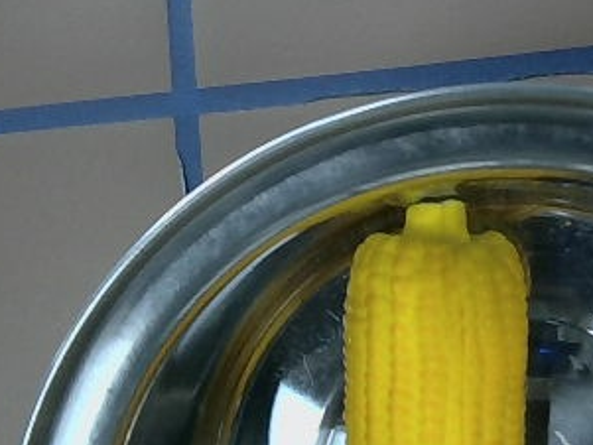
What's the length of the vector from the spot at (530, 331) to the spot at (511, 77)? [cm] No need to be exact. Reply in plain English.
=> I'd say 9 cm.
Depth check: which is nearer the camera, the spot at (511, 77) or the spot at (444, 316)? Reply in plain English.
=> It's the spot at (444, 316).
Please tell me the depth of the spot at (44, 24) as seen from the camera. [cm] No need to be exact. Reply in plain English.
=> Its depth is about 37 cm.
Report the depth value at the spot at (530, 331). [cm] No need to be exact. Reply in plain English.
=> The spot at (530, 331) sits about 29 cm away.
